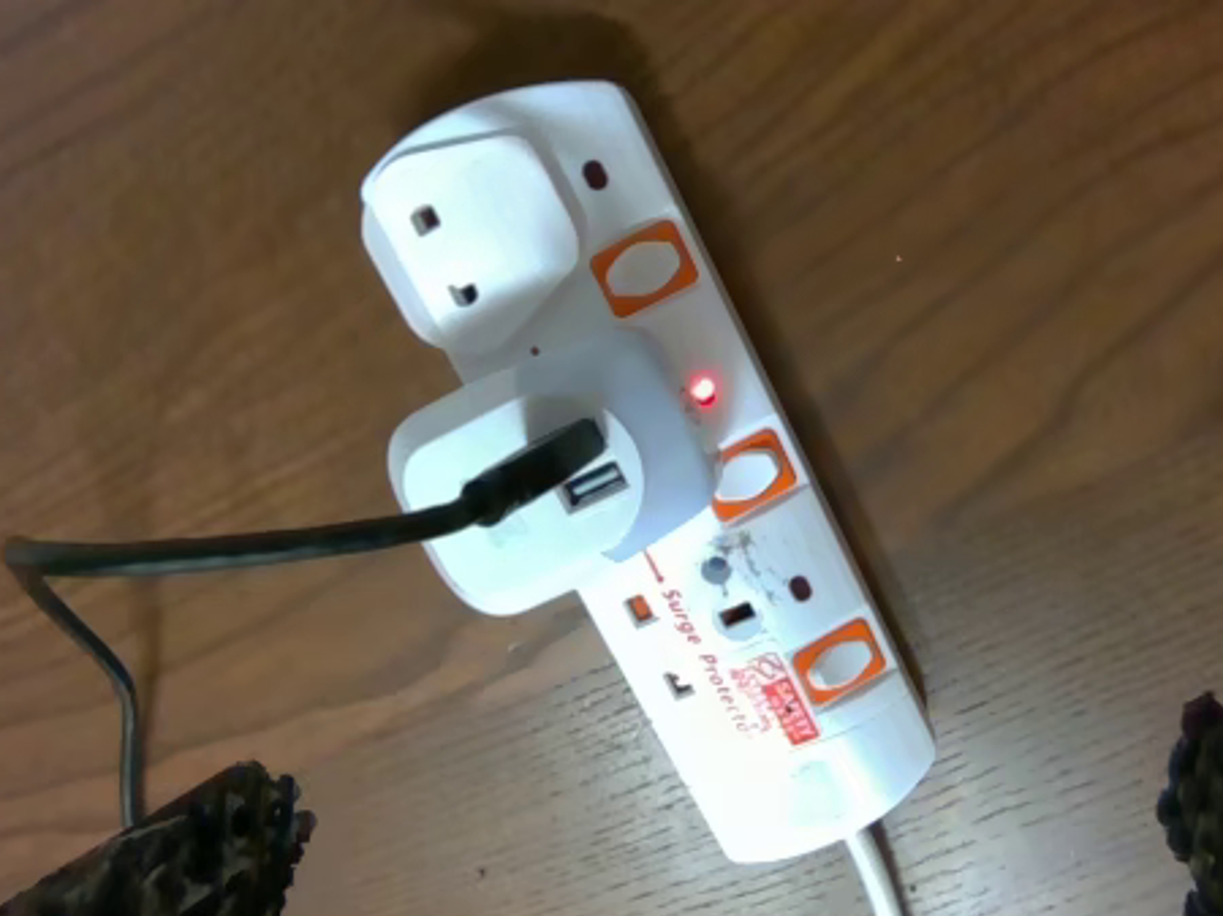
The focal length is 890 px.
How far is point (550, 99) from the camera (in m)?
0.194
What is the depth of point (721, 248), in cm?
22.3
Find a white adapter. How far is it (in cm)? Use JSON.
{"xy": [528, 232], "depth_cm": 19.7}
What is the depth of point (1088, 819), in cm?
25.3
